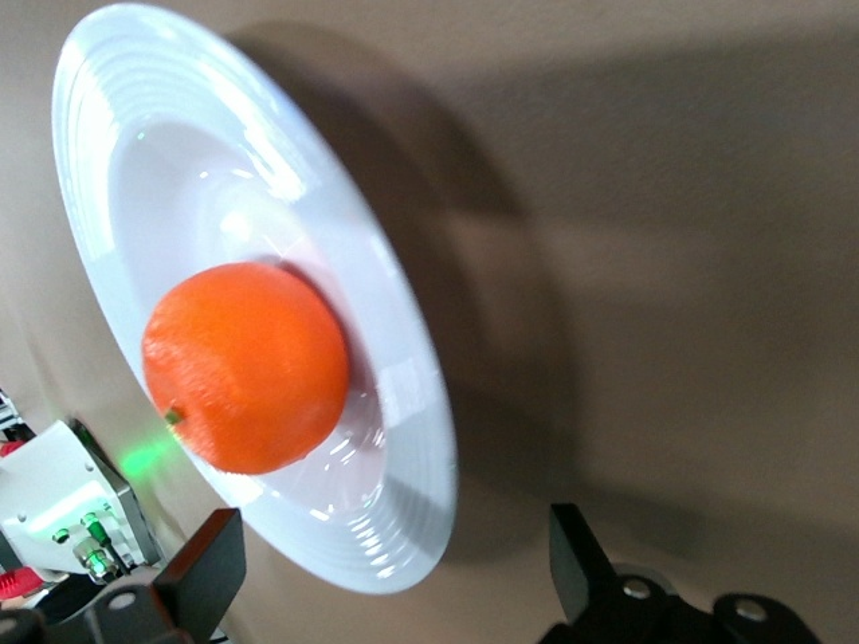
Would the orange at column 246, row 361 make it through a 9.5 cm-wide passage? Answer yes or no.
Yes
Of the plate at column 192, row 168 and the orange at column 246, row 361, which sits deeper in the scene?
Of the plate at column 192, row 168 and the orange at column 246, row 361, the one with the larger depth is the plate.
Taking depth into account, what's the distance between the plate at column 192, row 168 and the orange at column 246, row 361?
The plate at column 192, row 168 and the orange at column 246, row 361 sit about 0.080 m from each other.
